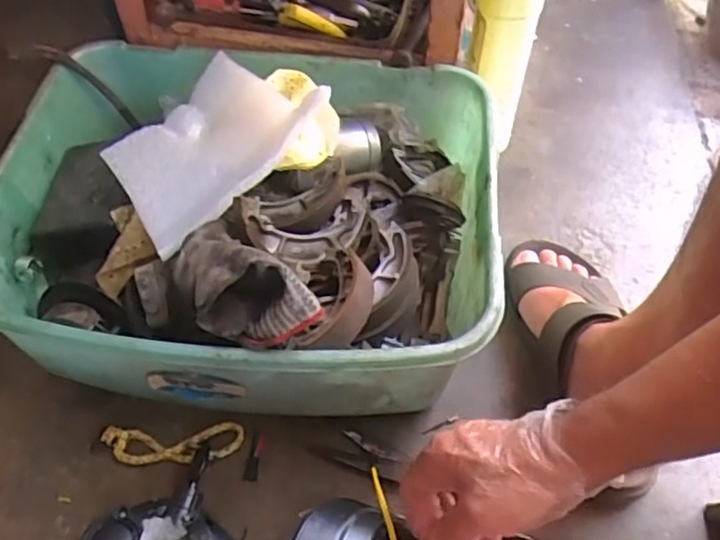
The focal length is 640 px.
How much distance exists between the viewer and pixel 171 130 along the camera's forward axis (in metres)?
0.59

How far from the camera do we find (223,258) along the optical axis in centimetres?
44.5

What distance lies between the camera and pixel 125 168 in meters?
0.56

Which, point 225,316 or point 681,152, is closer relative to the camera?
point 225,316

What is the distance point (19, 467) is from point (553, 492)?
0.47 metres

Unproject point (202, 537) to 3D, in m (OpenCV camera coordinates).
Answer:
(-0.109, 0.185, 0.439)

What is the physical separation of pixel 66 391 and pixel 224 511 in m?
0.20

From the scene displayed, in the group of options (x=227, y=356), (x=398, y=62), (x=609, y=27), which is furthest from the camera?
(x=609, y=27)

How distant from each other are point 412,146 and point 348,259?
21.8 cm

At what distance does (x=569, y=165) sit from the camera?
2.687 feet

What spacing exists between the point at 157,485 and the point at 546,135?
25.06 inches

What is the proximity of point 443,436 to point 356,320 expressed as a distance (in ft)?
0.38

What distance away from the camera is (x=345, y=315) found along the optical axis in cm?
47.3

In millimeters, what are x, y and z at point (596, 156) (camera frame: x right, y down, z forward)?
(308, -147, 828)

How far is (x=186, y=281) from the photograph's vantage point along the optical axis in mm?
464

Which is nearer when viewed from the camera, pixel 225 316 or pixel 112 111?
pixel 225 316

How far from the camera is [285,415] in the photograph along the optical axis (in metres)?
0.58

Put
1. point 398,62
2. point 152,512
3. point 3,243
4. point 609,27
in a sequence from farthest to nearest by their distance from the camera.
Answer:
point 609,27 > point 398,62 > point 3,243 > point 152,512

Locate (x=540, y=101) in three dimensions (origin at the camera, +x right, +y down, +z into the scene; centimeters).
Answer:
(25.2, -23.5, 88.9)

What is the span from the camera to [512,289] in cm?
65.0

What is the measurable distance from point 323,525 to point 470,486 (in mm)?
119

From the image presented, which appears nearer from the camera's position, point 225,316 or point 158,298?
point 225,316

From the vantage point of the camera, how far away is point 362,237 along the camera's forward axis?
0.57 metres
